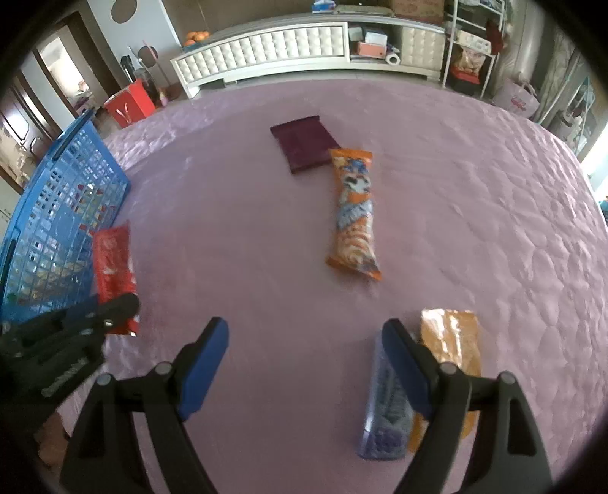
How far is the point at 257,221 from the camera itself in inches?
6.90

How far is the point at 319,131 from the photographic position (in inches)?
7.97

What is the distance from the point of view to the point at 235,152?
0.214 metres

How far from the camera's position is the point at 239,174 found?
0.199 metres

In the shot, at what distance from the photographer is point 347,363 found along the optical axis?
0.127 metres

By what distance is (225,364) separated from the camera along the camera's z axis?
135 millimetres

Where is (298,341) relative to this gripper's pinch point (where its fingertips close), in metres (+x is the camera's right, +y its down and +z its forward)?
(-0.005, 0.015, 0.007)

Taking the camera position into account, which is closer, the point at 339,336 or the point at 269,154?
the point at 339,336

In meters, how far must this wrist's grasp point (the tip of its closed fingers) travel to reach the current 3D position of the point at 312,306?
0.017

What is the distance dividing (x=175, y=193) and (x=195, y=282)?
0.107 m

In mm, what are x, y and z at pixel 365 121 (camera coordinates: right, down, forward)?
(64, -144, 210)

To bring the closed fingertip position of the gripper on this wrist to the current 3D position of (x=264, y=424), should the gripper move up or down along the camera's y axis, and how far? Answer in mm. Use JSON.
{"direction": "down", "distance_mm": 67}

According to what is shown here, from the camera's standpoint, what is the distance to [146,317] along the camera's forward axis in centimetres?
15.5

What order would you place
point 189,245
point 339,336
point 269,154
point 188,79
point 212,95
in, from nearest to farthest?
1. point 339,336
2. point 189,245
3. point 269,154
4. point 212,95
5. point 188,79

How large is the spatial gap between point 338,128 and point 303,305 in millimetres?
177

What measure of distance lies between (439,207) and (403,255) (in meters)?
0.056

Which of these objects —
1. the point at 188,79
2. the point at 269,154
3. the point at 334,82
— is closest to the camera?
the point at 269,154

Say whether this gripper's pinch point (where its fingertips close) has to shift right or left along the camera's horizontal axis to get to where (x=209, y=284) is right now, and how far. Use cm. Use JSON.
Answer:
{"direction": "left", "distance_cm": 7.1}

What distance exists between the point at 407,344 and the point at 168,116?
1.462 feet

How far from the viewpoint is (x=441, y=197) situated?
162 mm

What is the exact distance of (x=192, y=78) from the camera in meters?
1.098

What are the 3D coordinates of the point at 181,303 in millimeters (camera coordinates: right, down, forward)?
(-94, 34, 156)

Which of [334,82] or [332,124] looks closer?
[332,124]

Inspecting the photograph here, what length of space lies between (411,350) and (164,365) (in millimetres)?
97

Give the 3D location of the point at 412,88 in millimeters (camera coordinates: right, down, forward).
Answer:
(150, -237, 236)

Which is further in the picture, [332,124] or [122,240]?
[332,124]

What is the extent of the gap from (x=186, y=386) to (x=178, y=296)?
0.369ft
